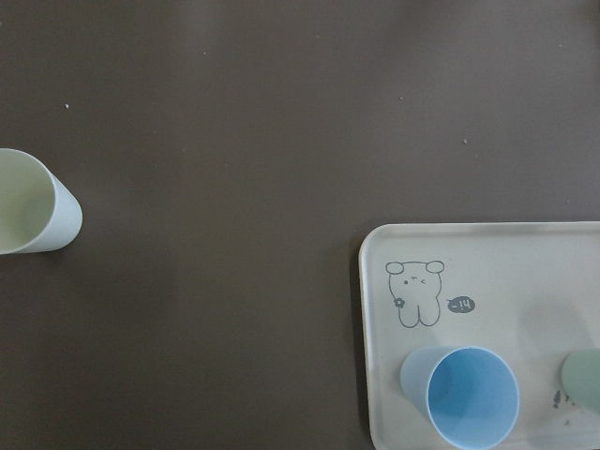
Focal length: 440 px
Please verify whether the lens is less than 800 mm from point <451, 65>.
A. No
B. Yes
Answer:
B. Yes
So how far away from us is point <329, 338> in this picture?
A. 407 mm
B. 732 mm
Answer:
A. 407 mm
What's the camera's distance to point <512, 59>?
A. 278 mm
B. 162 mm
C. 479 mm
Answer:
C. 479 mm
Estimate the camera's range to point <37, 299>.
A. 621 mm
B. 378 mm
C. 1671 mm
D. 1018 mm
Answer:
B. 378 mm
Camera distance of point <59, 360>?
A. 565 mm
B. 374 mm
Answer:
B. 374 mm
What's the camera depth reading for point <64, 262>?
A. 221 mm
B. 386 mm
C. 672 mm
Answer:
B. 386 mm
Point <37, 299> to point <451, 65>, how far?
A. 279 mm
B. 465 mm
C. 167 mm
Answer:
B. 465 mm
